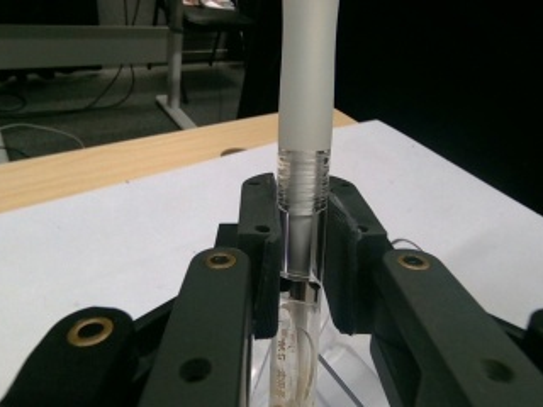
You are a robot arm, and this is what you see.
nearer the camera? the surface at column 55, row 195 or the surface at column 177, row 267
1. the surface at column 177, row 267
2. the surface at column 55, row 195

1. the surface at column 177, row 267

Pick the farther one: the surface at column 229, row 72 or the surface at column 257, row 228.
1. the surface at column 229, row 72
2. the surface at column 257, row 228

1. the surface at column 229, row 72

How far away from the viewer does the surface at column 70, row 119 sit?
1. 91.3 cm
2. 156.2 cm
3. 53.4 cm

2. 156.2 cm

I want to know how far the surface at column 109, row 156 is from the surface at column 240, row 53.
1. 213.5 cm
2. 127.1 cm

1. 213.5 cm

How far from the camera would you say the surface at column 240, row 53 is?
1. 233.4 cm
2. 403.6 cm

1. 233.4 cm

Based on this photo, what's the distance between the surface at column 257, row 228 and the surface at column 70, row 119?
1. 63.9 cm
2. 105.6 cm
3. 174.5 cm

3. 174.5 cm

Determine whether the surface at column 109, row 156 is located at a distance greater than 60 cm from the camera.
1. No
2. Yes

1. No

